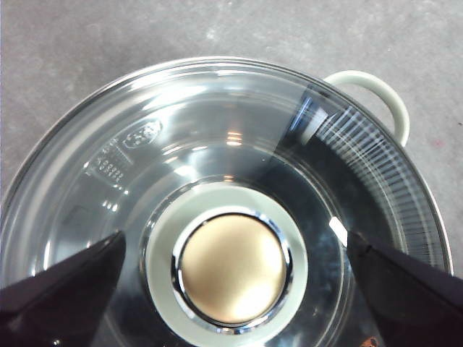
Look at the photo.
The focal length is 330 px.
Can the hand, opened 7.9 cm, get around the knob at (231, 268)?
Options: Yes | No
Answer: Yes
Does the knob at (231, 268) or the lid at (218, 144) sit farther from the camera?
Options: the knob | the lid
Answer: the lid
